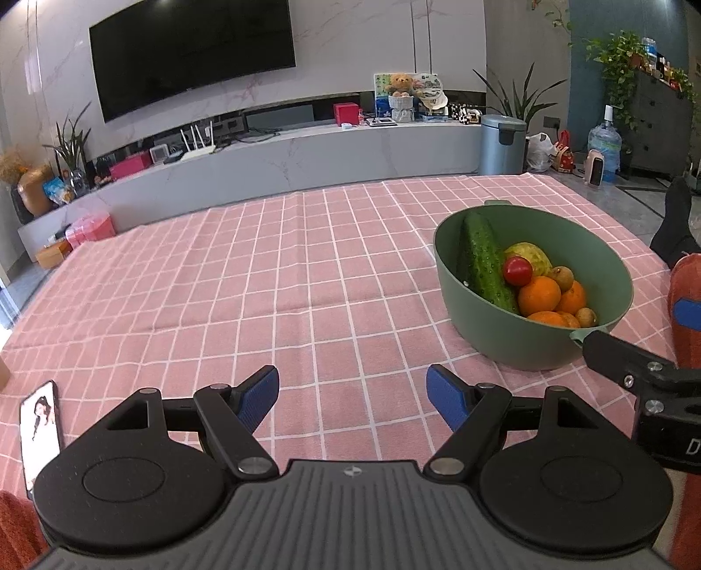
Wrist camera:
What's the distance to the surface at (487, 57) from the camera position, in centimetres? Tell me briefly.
Looking through the camera, the surface at (487, 57) is about 154.3 cm away.
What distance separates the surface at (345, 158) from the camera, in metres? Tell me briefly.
From the lens, the surface at (345, 158) is about 1.638 m away.
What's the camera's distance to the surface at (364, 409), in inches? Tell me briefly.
Measured from the camera, the surface at (364, 409) is 9.7 in away.
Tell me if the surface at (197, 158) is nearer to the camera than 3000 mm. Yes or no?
Yes
